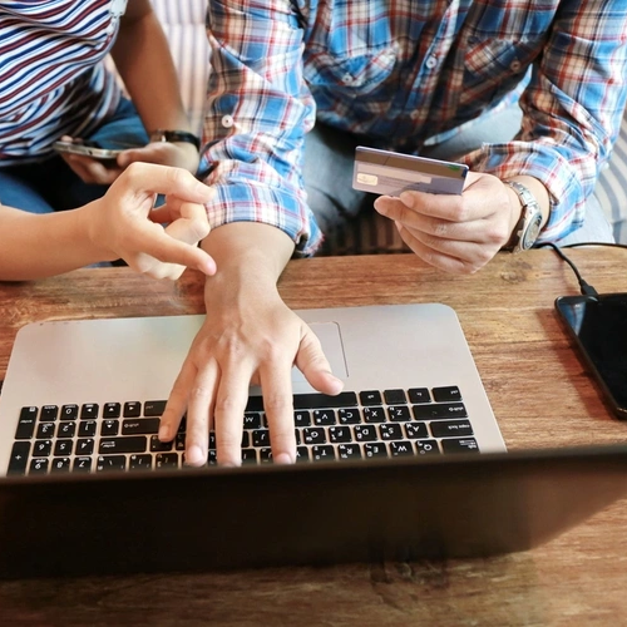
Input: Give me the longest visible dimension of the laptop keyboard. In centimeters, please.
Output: around 33.0cm
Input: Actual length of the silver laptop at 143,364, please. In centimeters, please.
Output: around 36.3cm
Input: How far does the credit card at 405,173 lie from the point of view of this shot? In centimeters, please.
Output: around 75.7cm
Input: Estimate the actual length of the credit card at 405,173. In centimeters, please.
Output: around 8.2cm
